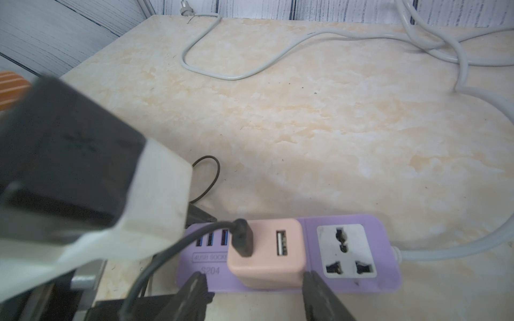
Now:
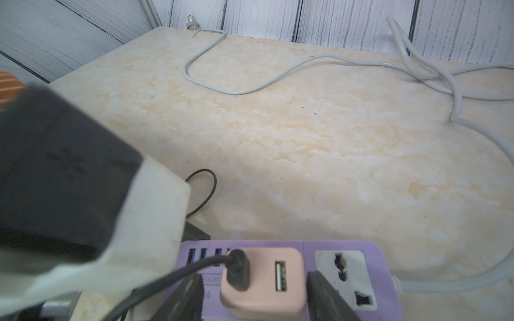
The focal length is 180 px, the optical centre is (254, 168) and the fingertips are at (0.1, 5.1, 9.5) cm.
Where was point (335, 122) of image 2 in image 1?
[335, 100]
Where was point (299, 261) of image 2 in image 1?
[299, 230]
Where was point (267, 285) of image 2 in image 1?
[269, 251]
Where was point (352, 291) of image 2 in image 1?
[353, 261]
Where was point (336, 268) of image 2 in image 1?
[338, 241]
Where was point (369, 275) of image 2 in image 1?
[369, 246]
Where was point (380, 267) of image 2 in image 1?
[380, 238]
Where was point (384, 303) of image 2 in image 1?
[384, 270]
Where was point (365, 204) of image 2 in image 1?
[366, 180]
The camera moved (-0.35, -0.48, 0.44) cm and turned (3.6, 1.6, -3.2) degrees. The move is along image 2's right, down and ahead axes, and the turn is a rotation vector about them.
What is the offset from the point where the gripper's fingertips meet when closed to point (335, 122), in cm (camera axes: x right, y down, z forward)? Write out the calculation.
Match in image 1: (335, 100)
Lens distortion: small
With the camera's turn undone = (335, 100) rotated by (-3.6, -1.6, 3.2) degrees = (331, 118)
Shift in x = 331 - 335 = -4 px, too small to triangulate
Depth ≈ 23.9 cm
Right of the camera ≈ 10.7 cm
Down from the camera ≈ -5.7 cm
From the fingertips = (right, down, depth) - fingertips = (10.7, -5.7, 23.9) - (0.1, 5.1, 9.5) = (10.6, -10.8, 14.4) cm
Between the fingers? no
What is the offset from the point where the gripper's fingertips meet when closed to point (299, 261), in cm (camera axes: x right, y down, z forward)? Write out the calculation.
Match in image 1: (299, 230)
Lens distortion: small
With the camera's turn undone = (299, 230) rotated by (-3.6, -1.6, 3.2) degrees = (291, 245)
Shift in y = 245 - 261 = -16 px
Pixels from centre = 245 - 168 = 77 px
Depth = (focal length × move down - pixels from centre × move ahead) / shift = (180 × (-0.48) - 77 × 0.44) / (-16) = (-86.4 - 33.88) / (-16) = -120.28 / (-16) = 7.5 cm
Right of the camera ≈ 1.9 cm
Down from the camera ≈ 3.6 cm
From the fingertips = (right, down, depth) - fingertips = (1.9, 3.6, 7.5) - (0.1, 5.1, 9.5) = (1.8, -1.5, -2.0) cm
Between the fingers? no
